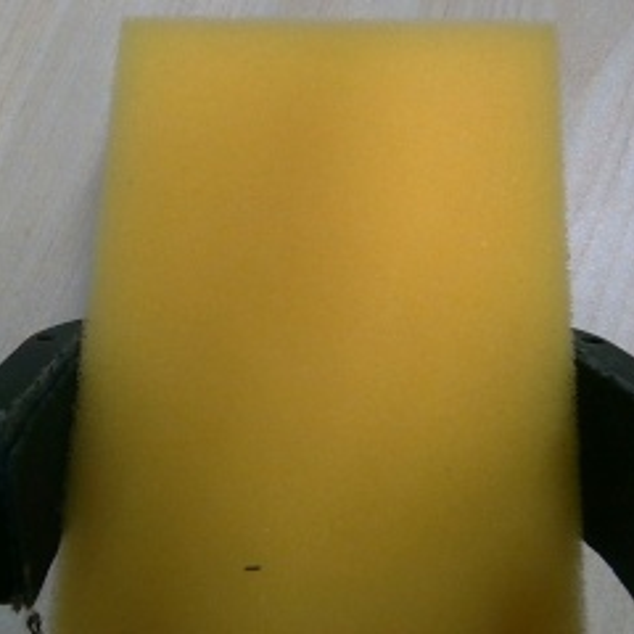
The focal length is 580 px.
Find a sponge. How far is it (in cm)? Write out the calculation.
Position in the image: (320, 318)
Edges: (88, 327), (569, 327)
Size in the image = 569 - 88 = 481 px
Physical size ~ 6.7 cm
Depth = focal length * physical size / size in the image = 580 * 6.7 / 481 = 8.1 cm
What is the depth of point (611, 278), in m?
0.12
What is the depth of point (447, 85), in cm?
8.0
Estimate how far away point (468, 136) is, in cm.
7.9
